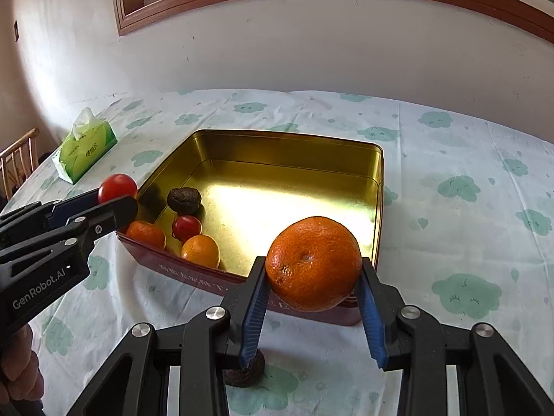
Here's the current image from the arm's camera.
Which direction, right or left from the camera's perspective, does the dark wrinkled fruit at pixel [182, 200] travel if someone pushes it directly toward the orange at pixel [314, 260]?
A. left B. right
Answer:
B
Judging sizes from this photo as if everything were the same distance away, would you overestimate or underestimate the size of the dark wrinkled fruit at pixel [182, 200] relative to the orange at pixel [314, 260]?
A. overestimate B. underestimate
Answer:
B
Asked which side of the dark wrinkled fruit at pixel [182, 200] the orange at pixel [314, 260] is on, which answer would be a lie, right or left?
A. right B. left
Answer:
B
